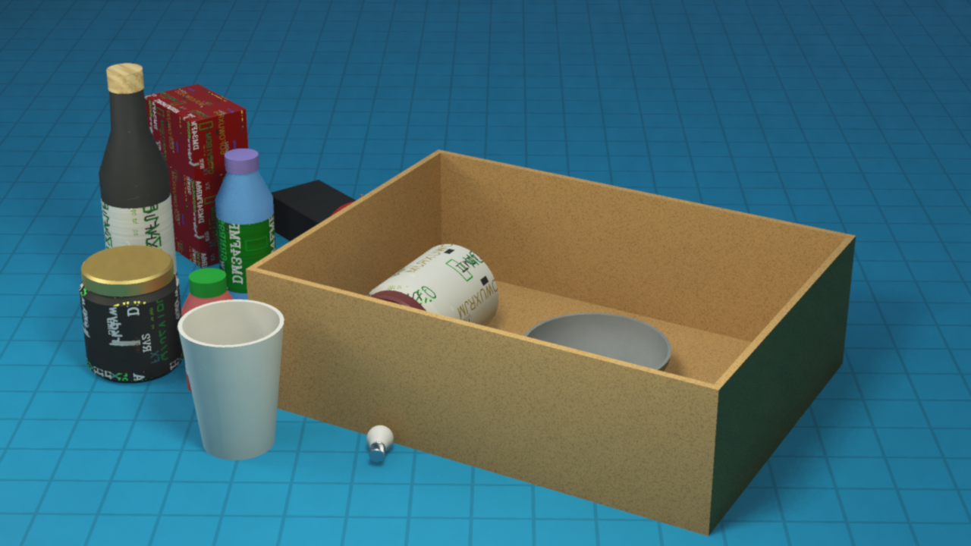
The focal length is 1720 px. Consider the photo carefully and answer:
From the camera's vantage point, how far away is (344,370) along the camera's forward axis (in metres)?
1.349

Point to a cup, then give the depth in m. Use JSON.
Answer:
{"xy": [234, 374], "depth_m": 1.287}

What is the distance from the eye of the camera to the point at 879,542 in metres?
1.230

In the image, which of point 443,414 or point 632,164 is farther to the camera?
point 632,164

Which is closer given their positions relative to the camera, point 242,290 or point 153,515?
point 153,515

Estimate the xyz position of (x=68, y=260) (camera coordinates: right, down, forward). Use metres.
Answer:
(-0.402, -0.012, 1.660)

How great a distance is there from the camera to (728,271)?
1.488m

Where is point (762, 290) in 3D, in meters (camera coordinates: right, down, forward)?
(0.237, 0.015, 1.479)

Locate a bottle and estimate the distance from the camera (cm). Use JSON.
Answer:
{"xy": [133, 171], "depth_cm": 147.2}

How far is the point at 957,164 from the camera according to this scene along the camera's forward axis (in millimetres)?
1893

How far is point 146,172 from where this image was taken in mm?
1476

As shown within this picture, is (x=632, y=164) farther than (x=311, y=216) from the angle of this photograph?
Yes

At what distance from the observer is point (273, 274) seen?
4.436 ft

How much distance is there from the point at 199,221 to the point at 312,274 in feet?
0.748

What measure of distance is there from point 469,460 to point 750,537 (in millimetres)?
225

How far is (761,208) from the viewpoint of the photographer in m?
1.779

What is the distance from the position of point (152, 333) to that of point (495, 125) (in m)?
0.684

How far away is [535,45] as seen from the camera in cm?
227.4

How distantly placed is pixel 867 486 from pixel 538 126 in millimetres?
808
